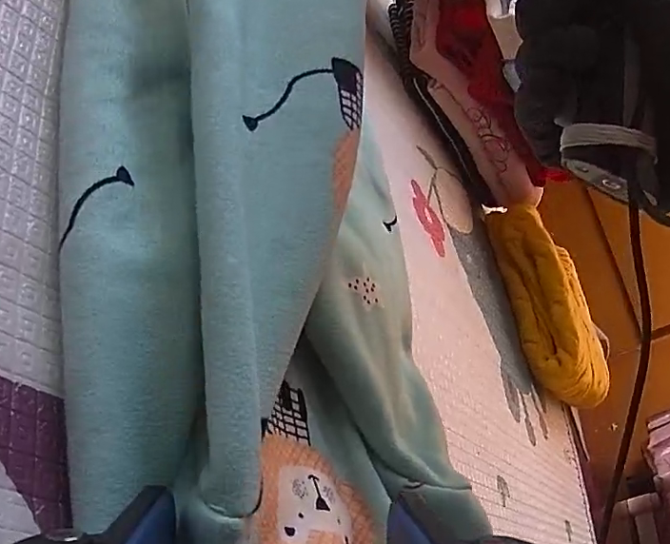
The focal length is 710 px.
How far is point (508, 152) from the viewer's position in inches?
26.59

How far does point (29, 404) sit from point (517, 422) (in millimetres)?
465

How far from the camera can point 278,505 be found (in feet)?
0.66

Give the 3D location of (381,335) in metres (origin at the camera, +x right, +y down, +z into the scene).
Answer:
(0.018, 0.024, 0.269)

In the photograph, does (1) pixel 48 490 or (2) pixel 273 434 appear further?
(2) pixel 273 434

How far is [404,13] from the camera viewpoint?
0.72 meters

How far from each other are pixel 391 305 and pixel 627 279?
1347 mm

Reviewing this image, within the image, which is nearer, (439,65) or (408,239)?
(408,239)

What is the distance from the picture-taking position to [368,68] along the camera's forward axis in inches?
22.08

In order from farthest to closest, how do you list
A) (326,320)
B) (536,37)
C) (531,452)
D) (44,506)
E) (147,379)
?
(531,452)
(536,37)
(326,320)
(147,379)
(44,506)

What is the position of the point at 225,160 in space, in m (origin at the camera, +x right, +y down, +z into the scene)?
(-0.027, -0.028, 0.175)

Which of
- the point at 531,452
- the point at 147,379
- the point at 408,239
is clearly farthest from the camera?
the point at 531,452

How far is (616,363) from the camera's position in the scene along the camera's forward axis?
1.42m

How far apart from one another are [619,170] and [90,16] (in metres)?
0.22

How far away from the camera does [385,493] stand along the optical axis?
9.61 inches

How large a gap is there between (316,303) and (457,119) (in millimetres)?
460

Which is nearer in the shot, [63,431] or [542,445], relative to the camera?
[63,431]

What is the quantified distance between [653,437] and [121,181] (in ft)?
3.73

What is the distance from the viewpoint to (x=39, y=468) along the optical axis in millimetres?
141

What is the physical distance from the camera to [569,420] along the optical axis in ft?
2.59

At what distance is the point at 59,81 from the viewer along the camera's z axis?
7.92 inches

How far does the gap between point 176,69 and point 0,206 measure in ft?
0.27

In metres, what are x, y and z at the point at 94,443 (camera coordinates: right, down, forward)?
(-0.052, 0.037, 0.146)
